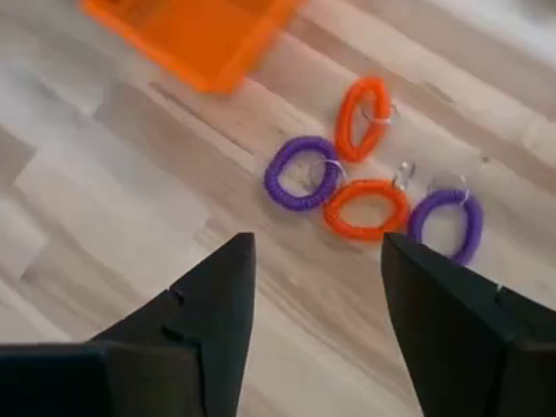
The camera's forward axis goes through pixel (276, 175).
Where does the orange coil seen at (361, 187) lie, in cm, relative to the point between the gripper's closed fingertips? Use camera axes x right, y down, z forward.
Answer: 4.3, -1.0, 19.2
